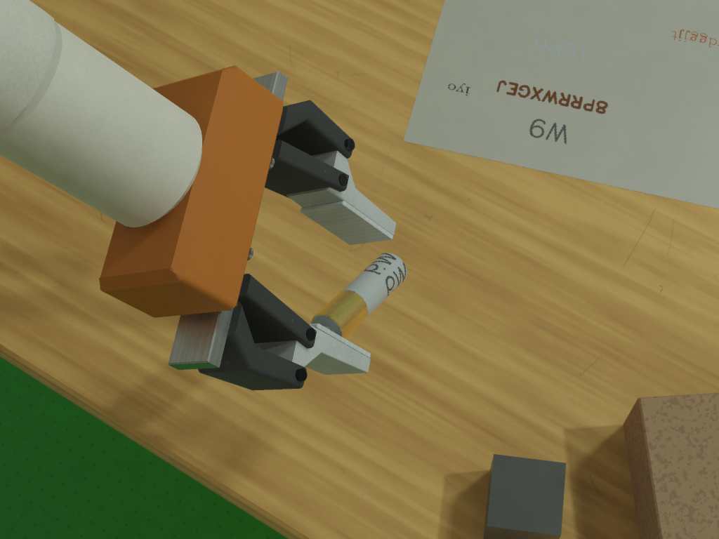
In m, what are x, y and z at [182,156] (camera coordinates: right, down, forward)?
(-0.055, -0.035, 0.366)

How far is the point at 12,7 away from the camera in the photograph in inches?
12.68

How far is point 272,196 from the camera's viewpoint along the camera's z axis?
59.5 centimetres

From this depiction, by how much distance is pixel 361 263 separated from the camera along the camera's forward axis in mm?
578

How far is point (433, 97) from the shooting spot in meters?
0.614

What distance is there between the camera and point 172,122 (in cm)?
36.5

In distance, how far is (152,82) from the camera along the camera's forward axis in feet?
2.051

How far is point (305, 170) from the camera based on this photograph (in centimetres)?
42.2

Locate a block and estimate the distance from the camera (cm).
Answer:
(524,498), 50.0 cm

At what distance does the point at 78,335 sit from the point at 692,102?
33.0 centimetres

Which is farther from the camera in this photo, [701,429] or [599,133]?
[599,133]

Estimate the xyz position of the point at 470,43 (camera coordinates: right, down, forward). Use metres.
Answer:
(0.059, -0.120, 0.626)

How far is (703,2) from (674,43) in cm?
3.1

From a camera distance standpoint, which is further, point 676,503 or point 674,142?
point 674,142

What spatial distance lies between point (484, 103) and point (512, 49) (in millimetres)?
37

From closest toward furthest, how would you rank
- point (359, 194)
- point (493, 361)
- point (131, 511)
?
point (359, 194) → point (493, 361) → point (131, 511)

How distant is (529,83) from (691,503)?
23.8 cm

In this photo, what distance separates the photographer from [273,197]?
59.4cm
